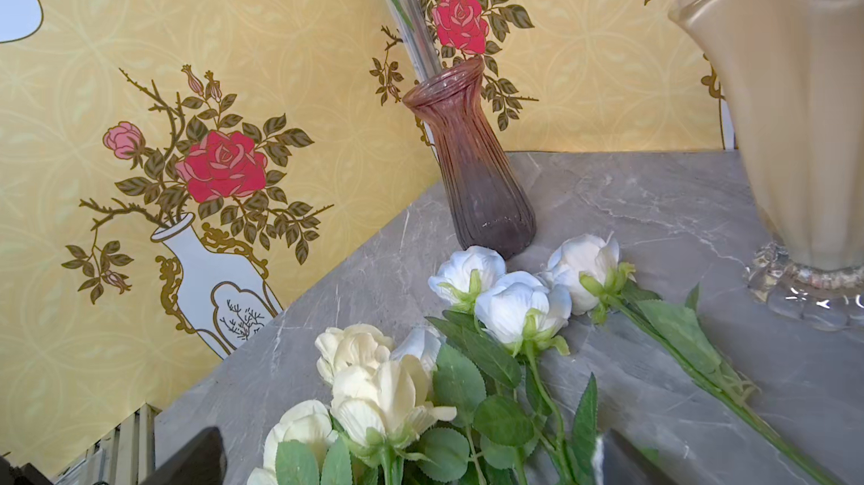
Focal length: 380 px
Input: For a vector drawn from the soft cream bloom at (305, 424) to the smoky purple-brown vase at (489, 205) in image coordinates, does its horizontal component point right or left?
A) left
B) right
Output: B) right
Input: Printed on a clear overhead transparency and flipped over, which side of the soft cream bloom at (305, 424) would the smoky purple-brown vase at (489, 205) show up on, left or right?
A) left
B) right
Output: A) left
